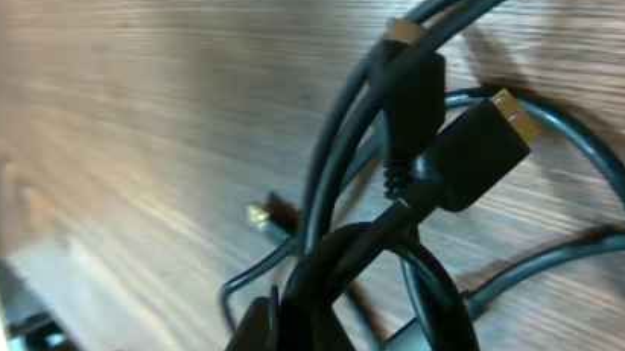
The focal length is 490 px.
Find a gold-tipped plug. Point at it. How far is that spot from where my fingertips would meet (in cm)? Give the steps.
Where the fingertips would meet: at (292, 321), depth ~ 9.5 cm
Gold-tipped plug: at (505, 104), depth ~ 11.3 cm
Forward = object depth - fingertip depth = 11.3 - 9.5 = 1.8 cm
Right of the fingertips ~ 4.9 cm
Down from the fingertips ~ -4.3 cm
Distance = sqrt(forward**2 + right**2 + down**2) = sqrt(1.8**2 + 4.9**2 + (-4.3)**2) = 6.8 cm
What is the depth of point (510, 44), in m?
0.14
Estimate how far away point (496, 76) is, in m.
0.14
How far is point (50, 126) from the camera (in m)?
0.44
